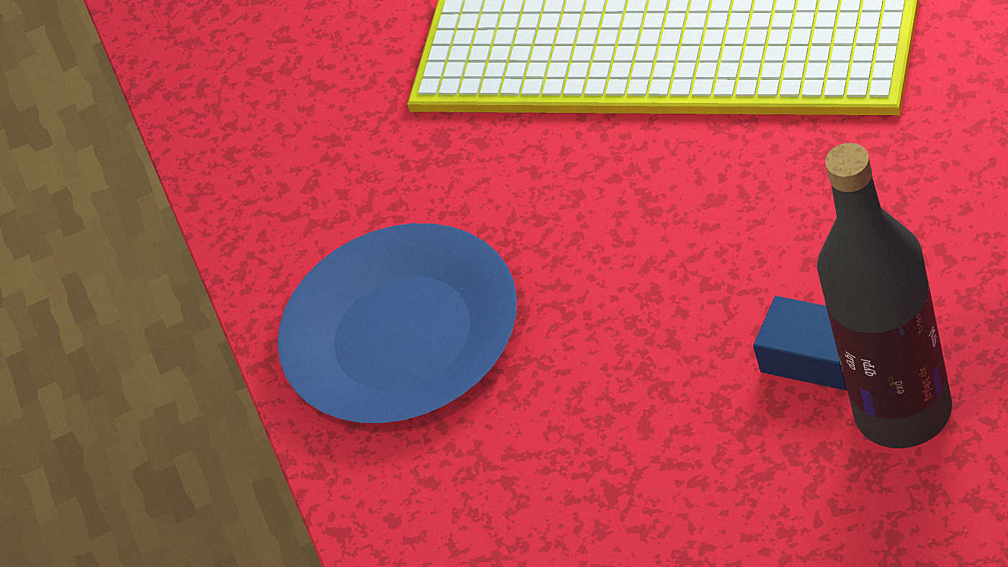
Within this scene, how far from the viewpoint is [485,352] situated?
2.28 m

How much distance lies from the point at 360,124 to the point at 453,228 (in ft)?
0.59

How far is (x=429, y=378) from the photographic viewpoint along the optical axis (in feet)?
7.51

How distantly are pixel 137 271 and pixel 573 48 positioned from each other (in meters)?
1.33

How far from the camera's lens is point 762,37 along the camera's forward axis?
241.0cm

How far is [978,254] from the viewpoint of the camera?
7.342 ft

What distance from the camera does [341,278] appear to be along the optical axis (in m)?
2.36

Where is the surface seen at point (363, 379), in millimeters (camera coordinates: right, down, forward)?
(-115, 79, 2304)

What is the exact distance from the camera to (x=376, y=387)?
2295mm

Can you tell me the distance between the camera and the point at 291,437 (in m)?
2.29

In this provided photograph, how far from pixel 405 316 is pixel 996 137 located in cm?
50.8

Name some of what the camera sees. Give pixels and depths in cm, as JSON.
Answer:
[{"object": "keyboard", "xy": [667, 57], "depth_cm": 242.3}, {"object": "bottle", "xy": [881, 311], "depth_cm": 201.0}]

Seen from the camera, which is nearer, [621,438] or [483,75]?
[621,438]

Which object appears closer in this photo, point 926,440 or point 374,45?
point 926,440

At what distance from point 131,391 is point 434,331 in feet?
4.24

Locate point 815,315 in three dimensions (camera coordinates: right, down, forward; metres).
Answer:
(0.242, 0.025, 2.192)

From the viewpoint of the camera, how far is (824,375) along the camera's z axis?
7.159 ft

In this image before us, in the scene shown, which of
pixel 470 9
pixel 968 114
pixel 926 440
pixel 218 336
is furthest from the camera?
pixel 218 336
